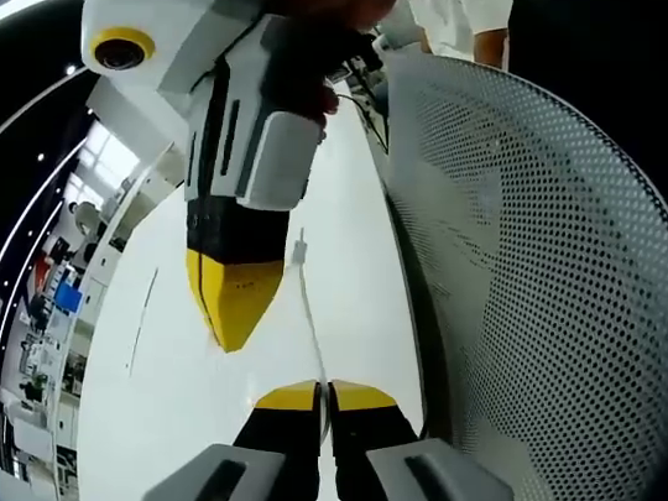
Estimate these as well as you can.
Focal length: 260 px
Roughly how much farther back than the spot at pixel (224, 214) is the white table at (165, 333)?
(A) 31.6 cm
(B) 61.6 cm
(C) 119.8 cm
A
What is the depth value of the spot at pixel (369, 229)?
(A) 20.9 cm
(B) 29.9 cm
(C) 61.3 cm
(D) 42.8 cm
B
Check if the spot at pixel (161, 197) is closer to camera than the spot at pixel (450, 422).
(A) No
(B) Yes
A
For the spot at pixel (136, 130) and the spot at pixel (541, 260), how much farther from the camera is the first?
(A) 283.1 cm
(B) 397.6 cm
A
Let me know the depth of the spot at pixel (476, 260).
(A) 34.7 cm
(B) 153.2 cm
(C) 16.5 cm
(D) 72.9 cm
C
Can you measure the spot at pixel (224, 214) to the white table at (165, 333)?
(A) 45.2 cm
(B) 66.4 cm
A
